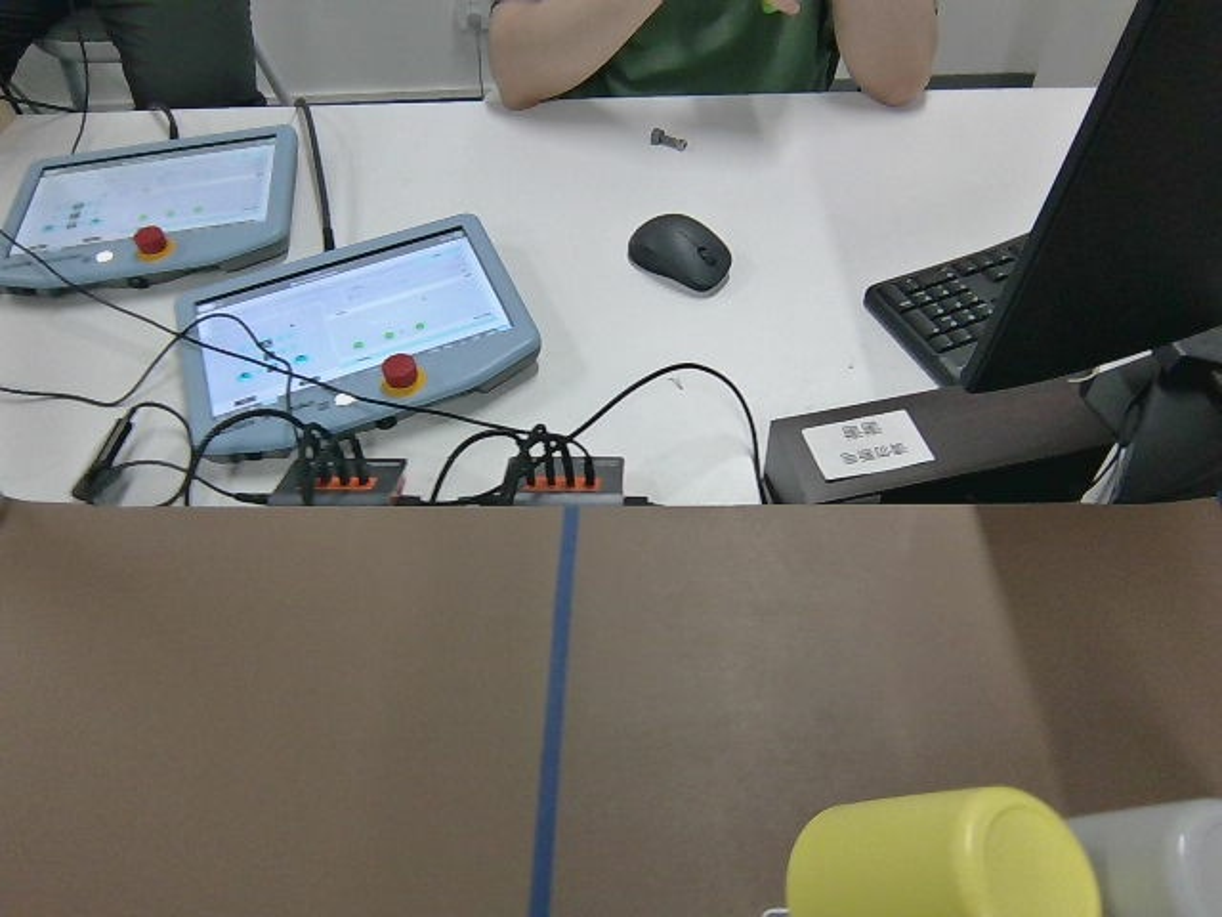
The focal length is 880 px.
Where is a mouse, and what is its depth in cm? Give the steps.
Location: (673, 247)
Opposite edges: (635, 230), (729, 269)
Size in pixels = √((729 - 635)² + (269 - 230)²) = 102 px
Real size ≈ 9.9 cm
Depth = focal length · real size / size in pixels = 880 · 9.9 / 102 = 85.4 cm
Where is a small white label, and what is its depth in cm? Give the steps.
Location: (871, 444)
Opposite edges: (812, 454), (921, 436)
Size in pixels = √((921 - 812)² + (454 - 436)²) = 110 px
Real size ≈ 7.9 cm
Depth = focal length · real size / size in pixels = 880 · 7.9 / 110 = 63.2 cm
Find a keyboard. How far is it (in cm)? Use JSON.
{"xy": [936, 310], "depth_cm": 77.9}
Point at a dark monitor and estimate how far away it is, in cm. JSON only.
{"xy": [1117, 272], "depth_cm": 49.8}
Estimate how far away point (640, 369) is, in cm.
77.5
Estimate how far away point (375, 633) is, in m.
0.507
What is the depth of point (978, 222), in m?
0.884
